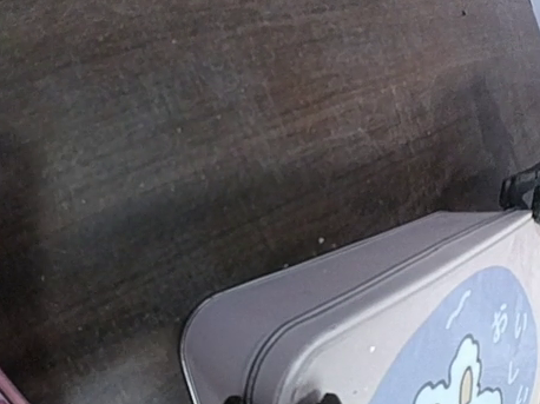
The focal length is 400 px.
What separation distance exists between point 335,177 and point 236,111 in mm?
54

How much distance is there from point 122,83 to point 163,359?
95 mm

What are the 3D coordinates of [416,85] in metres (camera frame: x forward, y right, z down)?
(0.211, 0.084, -0.067)

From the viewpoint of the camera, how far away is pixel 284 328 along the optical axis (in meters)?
0.10

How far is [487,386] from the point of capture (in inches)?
5.70

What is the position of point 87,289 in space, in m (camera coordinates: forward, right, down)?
(0.114, -0.057, 0.027)

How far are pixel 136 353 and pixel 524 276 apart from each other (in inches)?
6.85

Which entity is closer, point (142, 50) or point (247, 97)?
point (142, 50)

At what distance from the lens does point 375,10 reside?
195mm

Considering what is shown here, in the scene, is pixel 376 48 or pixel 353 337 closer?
pixel 353 337

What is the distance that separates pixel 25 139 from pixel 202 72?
0.07m

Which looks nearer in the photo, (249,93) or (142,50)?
(142,50)

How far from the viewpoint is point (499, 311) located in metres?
0.15

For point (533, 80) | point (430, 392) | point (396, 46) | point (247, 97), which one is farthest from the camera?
point (533, 80)

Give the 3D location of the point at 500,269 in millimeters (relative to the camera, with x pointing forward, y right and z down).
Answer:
(147, 97, 28)

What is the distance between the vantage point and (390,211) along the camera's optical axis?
192mm

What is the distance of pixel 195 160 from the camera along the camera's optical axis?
0.448 feet

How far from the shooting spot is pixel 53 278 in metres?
0.11

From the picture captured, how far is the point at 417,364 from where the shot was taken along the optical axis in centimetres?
11.3

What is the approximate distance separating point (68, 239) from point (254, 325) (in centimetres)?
6.2

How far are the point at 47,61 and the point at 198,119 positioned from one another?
5.7cm

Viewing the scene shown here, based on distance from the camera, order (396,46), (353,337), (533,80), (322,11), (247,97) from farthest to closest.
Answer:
1. (533,80)
2. (396,46)
3. (322,11)
4. (247,97)
5. (353,337)

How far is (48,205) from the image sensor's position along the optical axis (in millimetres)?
109
